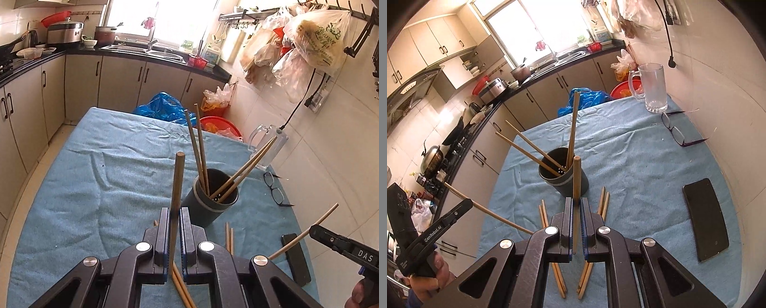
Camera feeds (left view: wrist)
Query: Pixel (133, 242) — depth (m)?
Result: 0.254
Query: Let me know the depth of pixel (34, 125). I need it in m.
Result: 0.822
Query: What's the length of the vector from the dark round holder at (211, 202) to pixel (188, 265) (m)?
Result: 0.207
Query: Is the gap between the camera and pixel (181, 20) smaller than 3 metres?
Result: Yep
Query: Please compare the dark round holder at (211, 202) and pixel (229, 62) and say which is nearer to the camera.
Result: dark round holder at (211, 202)
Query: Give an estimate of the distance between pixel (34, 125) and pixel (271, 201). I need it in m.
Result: 1.430
